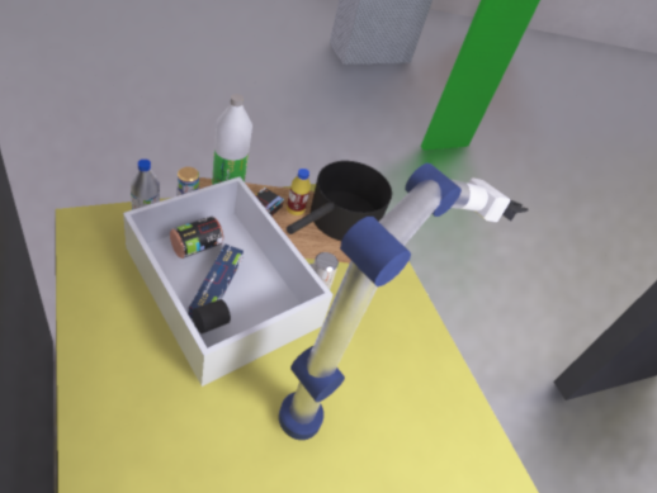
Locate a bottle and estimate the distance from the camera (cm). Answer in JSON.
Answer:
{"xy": [231, 142], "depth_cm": 128.3}

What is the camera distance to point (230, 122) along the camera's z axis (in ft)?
4.119

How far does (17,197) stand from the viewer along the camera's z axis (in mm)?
2086

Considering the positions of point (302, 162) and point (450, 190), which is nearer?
point (450, 190)

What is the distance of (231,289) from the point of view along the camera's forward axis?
4.135ft

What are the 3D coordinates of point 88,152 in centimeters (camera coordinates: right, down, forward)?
(-106.8, -41.5, 232.7)

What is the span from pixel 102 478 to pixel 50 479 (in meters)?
0.612

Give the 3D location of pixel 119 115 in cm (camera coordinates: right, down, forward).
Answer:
(-101.0, -63.1, 253.2)

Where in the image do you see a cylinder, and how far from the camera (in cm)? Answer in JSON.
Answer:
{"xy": [211, 316], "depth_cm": 110.6}

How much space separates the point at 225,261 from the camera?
126.0 centimetres

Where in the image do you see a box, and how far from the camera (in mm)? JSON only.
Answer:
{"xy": [217, 278], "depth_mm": 1226}

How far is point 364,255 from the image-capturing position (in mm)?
721

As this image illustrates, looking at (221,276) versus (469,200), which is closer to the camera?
(469,200)

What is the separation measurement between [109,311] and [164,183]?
1236 mm

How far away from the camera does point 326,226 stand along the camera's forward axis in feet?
4.646

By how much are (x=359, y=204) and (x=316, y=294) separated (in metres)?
0.419

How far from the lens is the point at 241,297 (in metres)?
1.253

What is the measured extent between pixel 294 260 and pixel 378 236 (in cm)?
52.4

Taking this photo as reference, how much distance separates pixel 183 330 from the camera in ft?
3.539

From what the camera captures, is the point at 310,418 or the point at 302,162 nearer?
the point at 310,418
